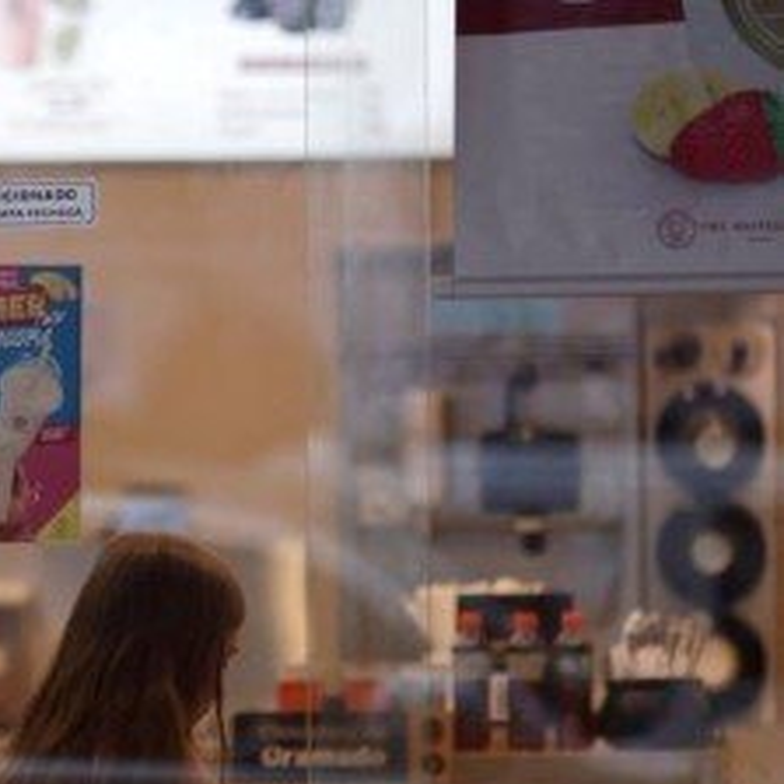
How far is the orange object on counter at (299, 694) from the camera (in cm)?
692.8
